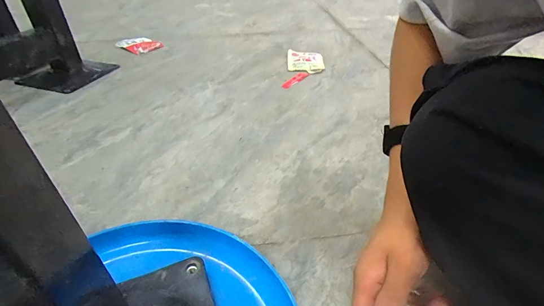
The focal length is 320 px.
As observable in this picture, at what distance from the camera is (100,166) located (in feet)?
1.57

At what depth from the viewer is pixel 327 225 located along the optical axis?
38.6 centimetres

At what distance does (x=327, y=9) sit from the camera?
4.007 ft

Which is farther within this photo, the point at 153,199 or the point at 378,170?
the point at 378,170

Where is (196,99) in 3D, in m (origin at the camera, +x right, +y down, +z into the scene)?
(-0.154, -0.109, 0.651)

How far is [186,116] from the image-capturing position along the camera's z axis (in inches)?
23.32

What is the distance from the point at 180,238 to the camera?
0.35m

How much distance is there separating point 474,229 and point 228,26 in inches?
39.24

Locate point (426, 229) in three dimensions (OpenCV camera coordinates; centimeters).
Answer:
(12.1, 6.0, 24.9)

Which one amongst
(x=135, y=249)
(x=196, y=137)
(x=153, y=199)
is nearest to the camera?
(x=135, y=249)

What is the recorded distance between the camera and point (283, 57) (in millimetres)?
821

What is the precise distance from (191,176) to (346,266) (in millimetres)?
245

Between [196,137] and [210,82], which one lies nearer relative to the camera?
[196,137]

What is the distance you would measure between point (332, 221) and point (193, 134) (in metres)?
0.28

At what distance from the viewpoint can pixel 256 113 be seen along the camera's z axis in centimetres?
60.5

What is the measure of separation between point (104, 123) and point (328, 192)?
421mm

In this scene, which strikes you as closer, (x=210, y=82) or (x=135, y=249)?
(x=135, y=249)

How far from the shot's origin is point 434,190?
24.8 centimetres

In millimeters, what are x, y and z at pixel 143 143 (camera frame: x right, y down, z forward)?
(-213, -16, 527)

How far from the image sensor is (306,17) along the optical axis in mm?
1116

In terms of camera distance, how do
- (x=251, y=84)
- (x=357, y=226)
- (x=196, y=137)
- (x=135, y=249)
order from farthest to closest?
(x=251, y=84) > (x=196, y=137) > (x=357, y=226) > (x=135, y=249)

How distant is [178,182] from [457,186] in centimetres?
34.1

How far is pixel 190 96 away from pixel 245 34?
416mm
